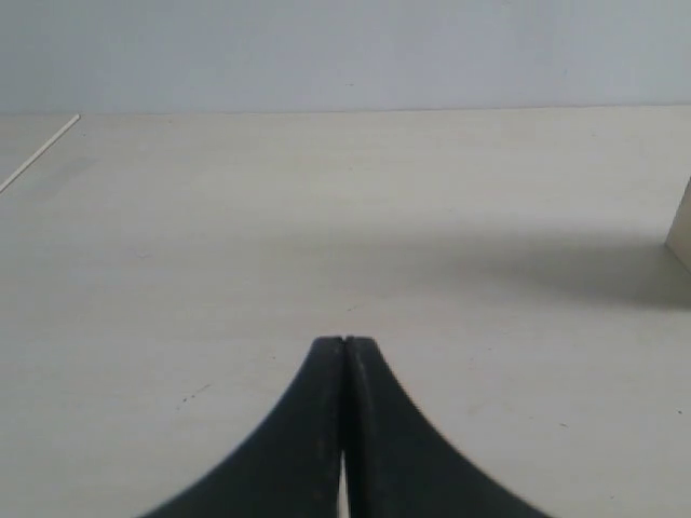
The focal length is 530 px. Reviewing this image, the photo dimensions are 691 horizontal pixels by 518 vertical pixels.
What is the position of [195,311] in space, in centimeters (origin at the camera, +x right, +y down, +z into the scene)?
(-10.5, 5.4, 37.9)

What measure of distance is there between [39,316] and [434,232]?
1.004ft

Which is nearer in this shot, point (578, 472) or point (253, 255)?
point (578, 472)

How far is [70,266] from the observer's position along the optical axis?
426 millimetres

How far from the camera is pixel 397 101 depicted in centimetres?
65.7

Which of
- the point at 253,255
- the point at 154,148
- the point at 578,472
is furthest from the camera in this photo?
the point at 154,148

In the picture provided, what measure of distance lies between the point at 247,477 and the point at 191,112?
0.66 metres

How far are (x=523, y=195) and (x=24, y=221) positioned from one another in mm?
451

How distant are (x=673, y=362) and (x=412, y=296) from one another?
165 millimetres

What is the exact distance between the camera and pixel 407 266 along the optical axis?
413 mm

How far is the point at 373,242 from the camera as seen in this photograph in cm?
44.0

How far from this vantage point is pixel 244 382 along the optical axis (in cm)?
32.7

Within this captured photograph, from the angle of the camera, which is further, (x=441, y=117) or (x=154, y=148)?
(x=441, y=117)

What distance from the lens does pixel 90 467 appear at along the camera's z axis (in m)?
0.28

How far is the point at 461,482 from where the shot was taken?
0.07 metres

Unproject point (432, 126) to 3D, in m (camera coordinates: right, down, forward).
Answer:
(0.104, -0.127, 0.620)

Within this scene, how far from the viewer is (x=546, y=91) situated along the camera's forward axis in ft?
2.11

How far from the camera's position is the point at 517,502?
6.2 centimetres

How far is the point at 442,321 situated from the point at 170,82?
0.47 meters

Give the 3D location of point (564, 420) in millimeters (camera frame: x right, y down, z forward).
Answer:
(123, 103, 300)

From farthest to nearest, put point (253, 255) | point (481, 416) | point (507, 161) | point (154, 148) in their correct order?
point (154, 148), point (507, 161), point (253, 255), point (481, 416)

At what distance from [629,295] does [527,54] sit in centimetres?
34.6

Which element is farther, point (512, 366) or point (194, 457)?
point (512, 366)
